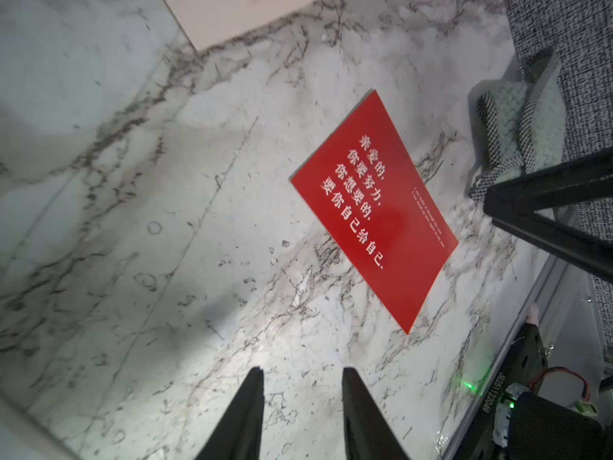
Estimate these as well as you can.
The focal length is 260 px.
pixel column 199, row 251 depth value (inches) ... 4.6
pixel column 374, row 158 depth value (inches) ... 6.9
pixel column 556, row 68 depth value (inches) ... 10.2
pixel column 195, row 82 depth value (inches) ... 4.6
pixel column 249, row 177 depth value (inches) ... 5.1
